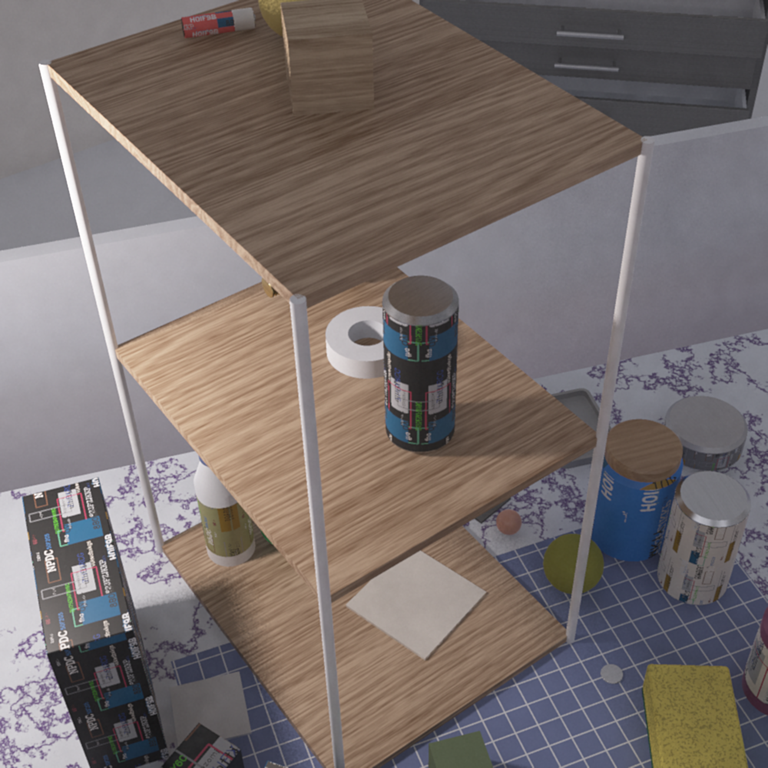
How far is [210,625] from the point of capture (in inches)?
43.15

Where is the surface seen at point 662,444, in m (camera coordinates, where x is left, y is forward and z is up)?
(-0.256, 1.076, -0.055)

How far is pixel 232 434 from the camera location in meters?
0.901

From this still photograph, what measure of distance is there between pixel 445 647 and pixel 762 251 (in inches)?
28.76

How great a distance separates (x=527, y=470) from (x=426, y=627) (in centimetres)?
27.0

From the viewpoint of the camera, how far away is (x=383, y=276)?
1.040 m

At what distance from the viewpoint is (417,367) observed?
818 millimetres

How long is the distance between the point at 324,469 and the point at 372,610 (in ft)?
0.867

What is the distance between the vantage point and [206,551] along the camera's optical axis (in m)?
1.148

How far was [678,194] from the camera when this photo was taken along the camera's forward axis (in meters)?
1.390

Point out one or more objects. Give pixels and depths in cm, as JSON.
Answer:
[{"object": "coin", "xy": [611, 673], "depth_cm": 104.8}, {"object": "bottle", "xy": [223, 521], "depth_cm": 108.7}]

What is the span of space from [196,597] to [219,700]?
119 millimetres

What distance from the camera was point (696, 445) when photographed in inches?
47.41

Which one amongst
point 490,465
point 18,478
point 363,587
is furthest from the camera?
point 18,478

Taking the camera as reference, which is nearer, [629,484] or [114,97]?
[114,97]

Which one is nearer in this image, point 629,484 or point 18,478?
point 629,484

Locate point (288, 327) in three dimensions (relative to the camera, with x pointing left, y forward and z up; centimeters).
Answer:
(8.1, 99.2, 4.8)

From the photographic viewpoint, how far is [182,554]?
114.7cm
